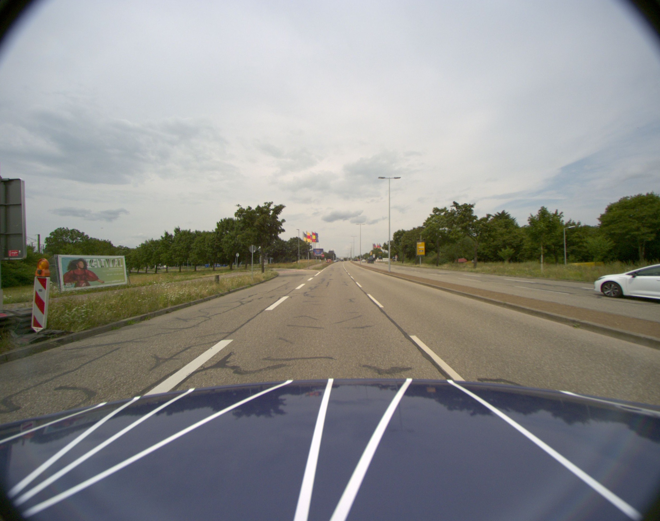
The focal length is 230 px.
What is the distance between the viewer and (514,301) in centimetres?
742

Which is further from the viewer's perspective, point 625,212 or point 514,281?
point 625,212

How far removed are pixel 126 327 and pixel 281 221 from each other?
21.4 m

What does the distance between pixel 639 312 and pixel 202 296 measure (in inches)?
592

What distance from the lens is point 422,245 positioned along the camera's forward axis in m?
51.4

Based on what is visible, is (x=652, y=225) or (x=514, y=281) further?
(x=652, y=225)

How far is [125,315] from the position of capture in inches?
275

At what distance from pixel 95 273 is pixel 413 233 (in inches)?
2225

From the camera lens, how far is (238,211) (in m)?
23.1

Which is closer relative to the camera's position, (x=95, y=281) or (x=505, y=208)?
(x=95, y=281)

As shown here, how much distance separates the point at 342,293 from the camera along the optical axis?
1111cm

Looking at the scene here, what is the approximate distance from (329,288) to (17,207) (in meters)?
11.5

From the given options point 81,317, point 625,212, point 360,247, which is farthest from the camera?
point 360,247

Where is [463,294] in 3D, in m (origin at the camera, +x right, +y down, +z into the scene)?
(5.15, 1.21, 9.00)

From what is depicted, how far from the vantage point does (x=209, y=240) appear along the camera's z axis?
52042mm

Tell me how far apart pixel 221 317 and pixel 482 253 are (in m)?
72.8

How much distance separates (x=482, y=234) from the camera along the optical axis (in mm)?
28951

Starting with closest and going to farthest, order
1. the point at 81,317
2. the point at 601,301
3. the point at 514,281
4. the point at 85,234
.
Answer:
the point at 81,317, the point at 601,301, the point at 514,281, the point at 85,234

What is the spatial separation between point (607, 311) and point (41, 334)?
14.2 m

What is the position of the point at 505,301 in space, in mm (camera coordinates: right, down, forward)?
(5646, 1237, 7512)

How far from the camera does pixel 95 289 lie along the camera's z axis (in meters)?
12.3

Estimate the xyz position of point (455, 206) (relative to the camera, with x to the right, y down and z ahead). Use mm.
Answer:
(16652, -7587, 30967)

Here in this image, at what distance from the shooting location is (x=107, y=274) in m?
13.0
